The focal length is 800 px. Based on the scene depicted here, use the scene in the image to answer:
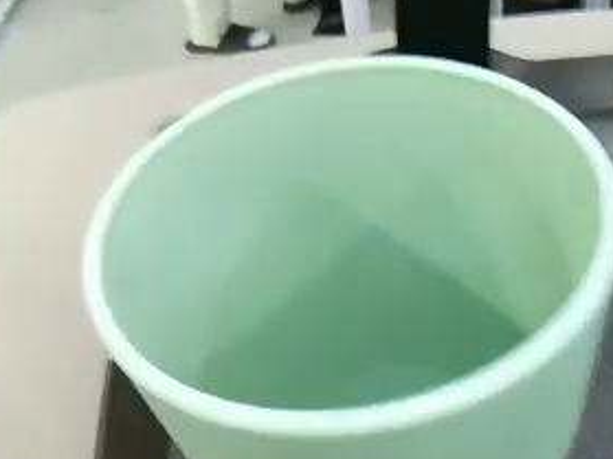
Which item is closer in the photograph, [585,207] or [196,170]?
[585,207]

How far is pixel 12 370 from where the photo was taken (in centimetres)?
34.3

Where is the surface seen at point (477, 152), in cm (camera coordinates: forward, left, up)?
(15.6, -3.4, 1.6)

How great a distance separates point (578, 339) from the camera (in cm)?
10.6

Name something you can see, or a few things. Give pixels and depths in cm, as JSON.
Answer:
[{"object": "upright pale green cup", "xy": [363, 376], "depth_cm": 20.4}]

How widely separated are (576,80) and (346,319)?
0.274m

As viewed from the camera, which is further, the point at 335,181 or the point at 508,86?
the point at 335,181

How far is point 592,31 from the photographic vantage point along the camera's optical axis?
1.587ft

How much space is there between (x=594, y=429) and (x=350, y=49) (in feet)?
1.026

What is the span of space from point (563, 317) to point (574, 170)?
0.037 metres

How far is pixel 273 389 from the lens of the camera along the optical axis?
0.188 m

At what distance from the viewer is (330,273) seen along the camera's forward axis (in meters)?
0.184

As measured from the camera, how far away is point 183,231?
0.508 ft

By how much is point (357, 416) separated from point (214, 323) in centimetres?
7.4

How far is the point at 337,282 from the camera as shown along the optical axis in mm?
186

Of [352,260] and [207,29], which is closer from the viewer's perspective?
[352,260]

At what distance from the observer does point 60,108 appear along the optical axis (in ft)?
1.679

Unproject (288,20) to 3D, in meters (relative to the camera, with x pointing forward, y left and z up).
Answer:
(2.506, 0.068, 0.667)
